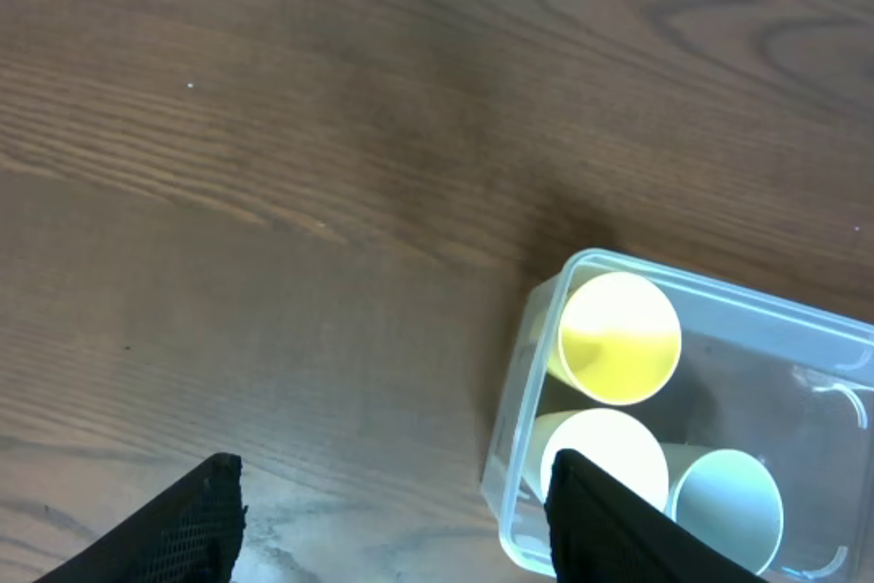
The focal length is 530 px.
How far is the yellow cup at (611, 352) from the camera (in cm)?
31.9
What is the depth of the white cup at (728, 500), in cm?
31.6
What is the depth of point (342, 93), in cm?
41.2
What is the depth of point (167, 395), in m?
0.38
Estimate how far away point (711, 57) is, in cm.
43.5
